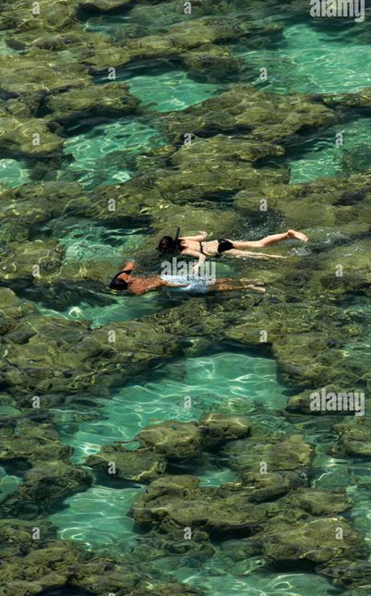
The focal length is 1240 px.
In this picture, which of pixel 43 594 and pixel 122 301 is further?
pixel 122 301

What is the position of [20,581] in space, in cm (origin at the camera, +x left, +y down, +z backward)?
(150, 258, -1125)

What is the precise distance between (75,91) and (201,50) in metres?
2.58

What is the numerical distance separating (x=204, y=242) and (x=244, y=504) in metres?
4.94

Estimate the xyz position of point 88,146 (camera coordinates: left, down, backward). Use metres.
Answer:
(1.55, -2.40, -19.64)

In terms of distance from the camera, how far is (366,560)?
11.6 m

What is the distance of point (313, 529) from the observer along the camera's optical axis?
1187 centimetres

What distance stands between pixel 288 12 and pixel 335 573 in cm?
1395

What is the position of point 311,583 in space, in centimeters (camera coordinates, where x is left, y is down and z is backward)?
(-115, 261, -1132)

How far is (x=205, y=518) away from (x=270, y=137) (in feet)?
27.3

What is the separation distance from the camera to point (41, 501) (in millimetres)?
12782

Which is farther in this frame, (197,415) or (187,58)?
(187,58)

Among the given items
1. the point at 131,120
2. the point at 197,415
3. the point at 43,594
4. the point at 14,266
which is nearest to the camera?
the point at 43,594

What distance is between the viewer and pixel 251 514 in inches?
484

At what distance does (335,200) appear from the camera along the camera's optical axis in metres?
17.4

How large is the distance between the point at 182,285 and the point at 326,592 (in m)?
5.64

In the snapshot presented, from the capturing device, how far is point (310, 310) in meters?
15.3

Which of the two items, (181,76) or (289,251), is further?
(181,76)

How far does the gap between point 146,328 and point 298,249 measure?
2531 mm

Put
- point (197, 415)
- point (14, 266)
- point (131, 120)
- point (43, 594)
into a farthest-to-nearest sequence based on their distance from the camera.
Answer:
point (131, 120) → point (14, 266) → point (197, 415) → point (43, 594)

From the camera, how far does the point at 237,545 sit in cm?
1190

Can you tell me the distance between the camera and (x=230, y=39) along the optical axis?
72.7 feet

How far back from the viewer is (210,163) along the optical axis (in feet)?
60.3
